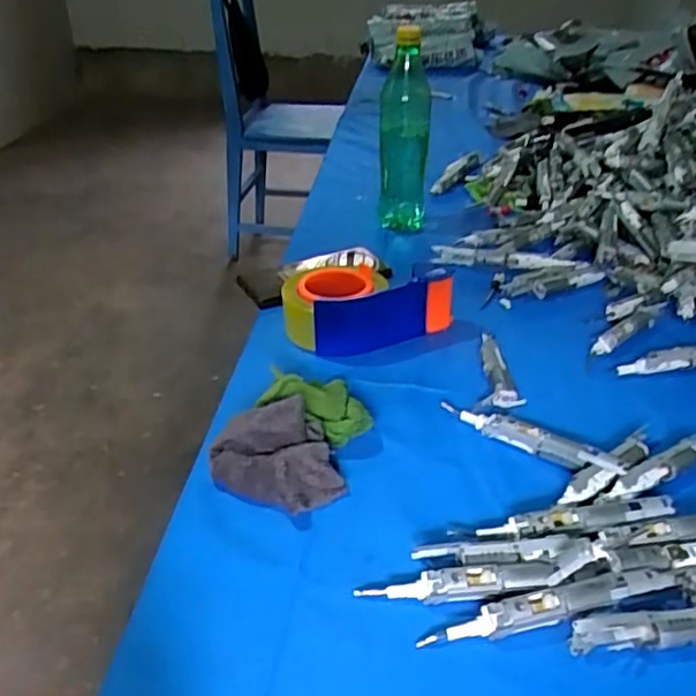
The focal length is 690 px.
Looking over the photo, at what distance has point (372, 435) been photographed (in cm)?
55.3

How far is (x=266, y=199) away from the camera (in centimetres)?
243.0

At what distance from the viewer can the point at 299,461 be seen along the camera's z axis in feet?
1.604

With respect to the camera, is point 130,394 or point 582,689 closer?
point 582,689

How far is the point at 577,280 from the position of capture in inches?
29.65

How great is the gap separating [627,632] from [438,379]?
27.1 cm

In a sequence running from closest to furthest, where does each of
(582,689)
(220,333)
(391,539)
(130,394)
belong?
(582,689)
(391,539)
(130,394)
(220,333)

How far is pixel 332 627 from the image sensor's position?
0.408m

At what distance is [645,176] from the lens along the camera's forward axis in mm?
834

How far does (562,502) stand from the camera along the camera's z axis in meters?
0.472

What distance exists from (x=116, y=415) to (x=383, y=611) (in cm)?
130.7

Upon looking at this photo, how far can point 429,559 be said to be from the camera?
44.5 centimetres

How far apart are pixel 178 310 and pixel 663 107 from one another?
1.430 m

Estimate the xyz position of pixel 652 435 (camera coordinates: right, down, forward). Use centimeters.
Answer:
(24.2, 6.9, 54.6)

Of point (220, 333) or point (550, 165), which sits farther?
point (220, 333)

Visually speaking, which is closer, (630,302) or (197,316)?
(630,302)

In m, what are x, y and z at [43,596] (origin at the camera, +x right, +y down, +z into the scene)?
(-0.524, 0.427, 1.183)

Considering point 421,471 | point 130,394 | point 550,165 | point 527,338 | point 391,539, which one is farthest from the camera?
point 130,394

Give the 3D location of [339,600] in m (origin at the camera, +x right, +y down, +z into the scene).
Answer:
(-0.005, 0.155, 0.422)

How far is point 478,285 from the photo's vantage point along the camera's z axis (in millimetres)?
757

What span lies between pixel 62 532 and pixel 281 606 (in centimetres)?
103.1

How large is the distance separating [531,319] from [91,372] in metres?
1.341

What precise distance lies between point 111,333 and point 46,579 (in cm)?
81.9
